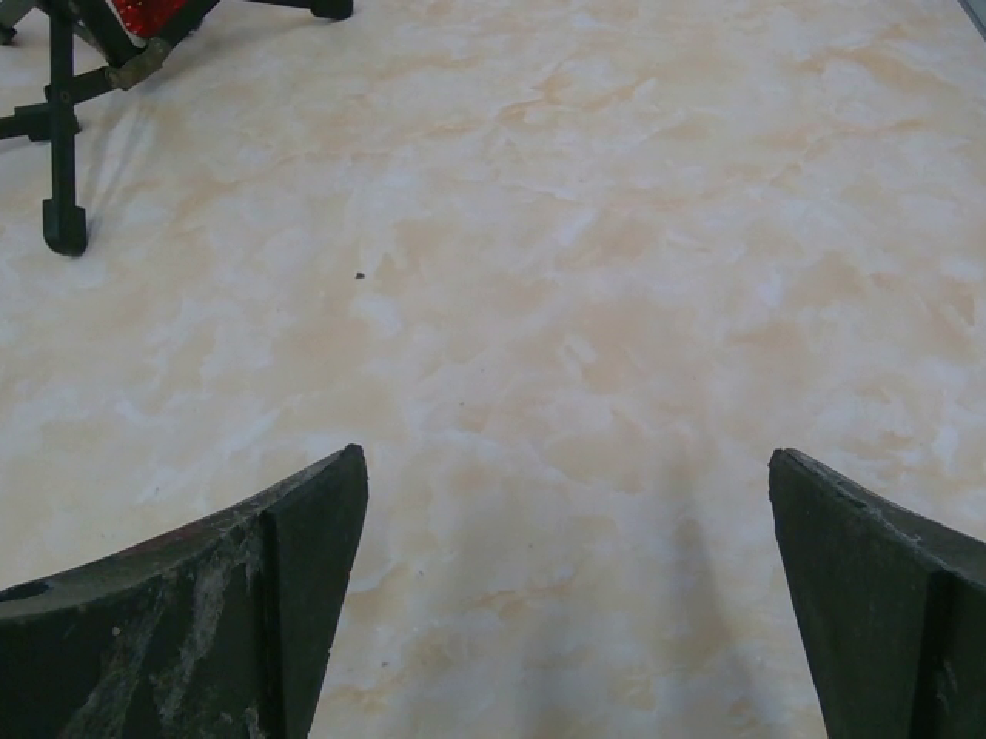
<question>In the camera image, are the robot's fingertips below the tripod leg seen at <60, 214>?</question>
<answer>yes</answer>
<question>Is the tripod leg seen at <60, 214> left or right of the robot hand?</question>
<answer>left</answer>
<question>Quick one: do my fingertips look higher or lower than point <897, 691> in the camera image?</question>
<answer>higher</answer>
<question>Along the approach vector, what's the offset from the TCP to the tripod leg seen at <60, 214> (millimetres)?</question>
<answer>146 mm</answer>
